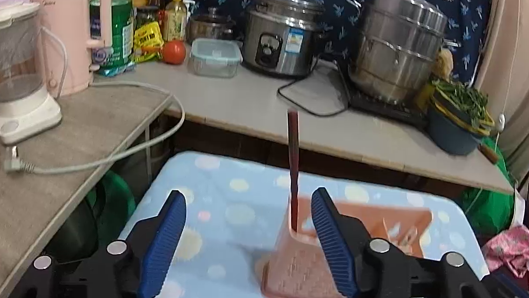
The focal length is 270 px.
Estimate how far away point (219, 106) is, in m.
0.640
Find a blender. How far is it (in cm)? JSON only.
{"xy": [17, 61], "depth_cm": 35.7}
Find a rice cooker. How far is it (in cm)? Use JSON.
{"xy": [284, 35], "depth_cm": 76.1}
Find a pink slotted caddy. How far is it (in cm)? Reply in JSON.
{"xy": [291, 266], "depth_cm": 25.5}
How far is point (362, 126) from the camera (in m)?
0.673
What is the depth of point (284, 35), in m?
0.761
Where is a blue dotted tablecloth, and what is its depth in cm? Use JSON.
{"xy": [211, 233], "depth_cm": 38.1}
